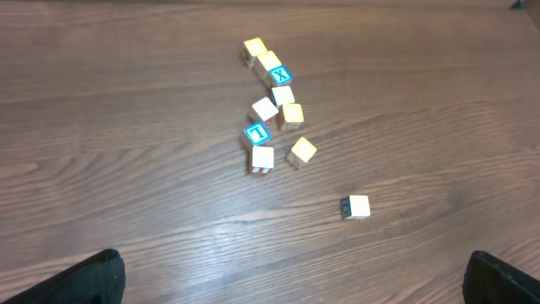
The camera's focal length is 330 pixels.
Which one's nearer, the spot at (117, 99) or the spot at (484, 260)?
The spot at (484, 260).
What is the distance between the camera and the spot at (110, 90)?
47 cm.
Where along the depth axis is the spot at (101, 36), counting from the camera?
50 cm.
